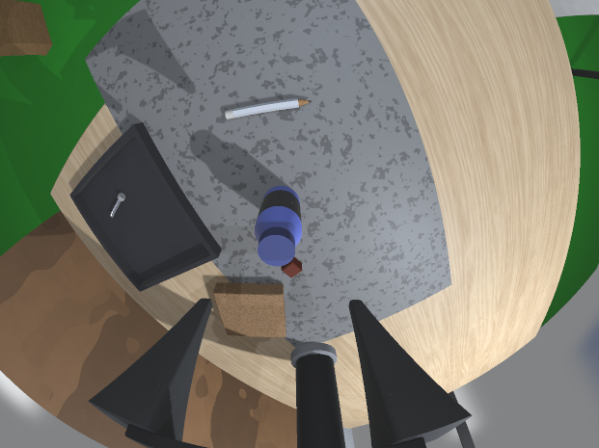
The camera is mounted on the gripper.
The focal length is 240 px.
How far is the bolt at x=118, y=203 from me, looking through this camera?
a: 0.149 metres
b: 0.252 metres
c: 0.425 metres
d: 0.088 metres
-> b: 0.252 metres
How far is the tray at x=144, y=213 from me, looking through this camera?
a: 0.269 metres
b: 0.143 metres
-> a: 0.269 metres
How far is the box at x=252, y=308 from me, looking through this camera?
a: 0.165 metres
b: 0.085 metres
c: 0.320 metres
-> c: 0.320 metres
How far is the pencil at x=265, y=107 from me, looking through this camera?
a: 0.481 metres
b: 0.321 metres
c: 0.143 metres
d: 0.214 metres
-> d: 0.214 metres
